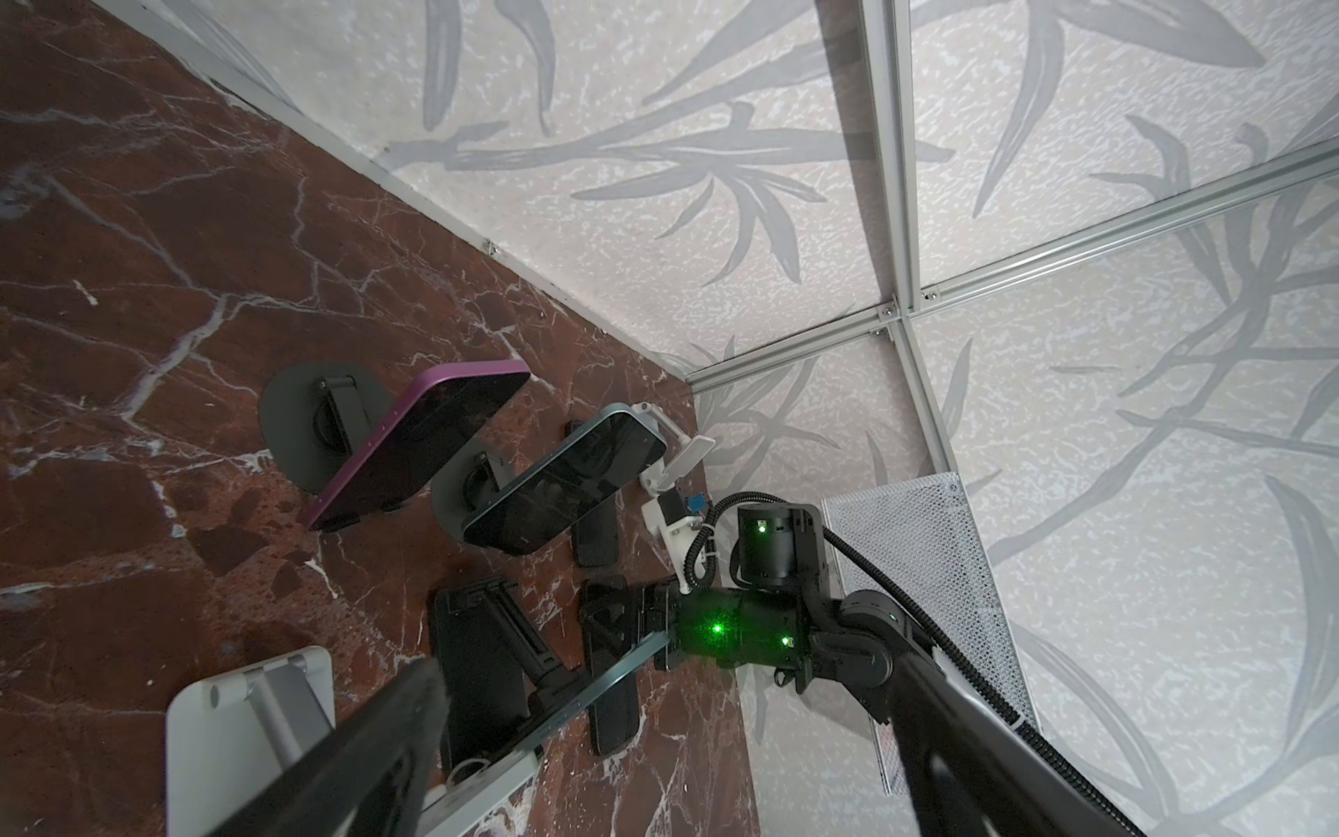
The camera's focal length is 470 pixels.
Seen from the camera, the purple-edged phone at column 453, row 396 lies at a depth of two hundred thirty-five millimetres.
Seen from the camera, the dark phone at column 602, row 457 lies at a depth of three hundred twenty-six millimetres.
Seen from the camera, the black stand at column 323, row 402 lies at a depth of two hundred ninety-six millimetres.
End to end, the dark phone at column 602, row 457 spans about one hundred forty-six millimetres.
